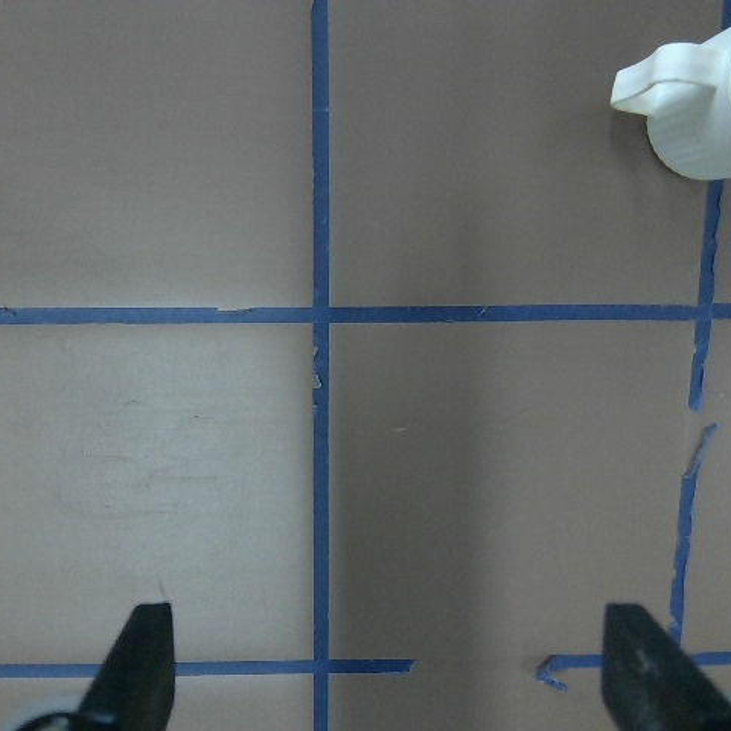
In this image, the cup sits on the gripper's right.
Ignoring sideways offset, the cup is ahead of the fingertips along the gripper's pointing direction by 19 cm.
